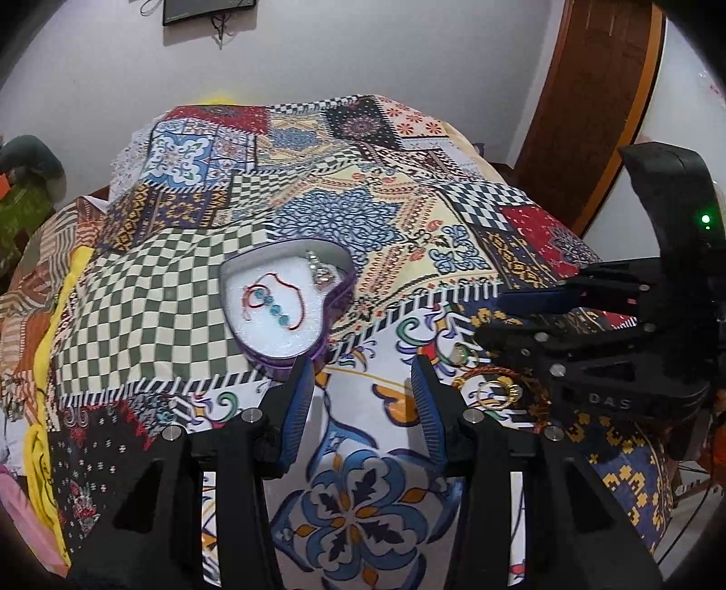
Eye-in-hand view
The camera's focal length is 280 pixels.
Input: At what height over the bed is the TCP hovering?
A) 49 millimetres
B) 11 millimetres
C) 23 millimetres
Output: A)
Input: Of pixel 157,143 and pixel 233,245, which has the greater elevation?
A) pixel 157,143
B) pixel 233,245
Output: A)
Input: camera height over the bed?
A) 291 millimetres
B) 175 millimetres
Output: B)
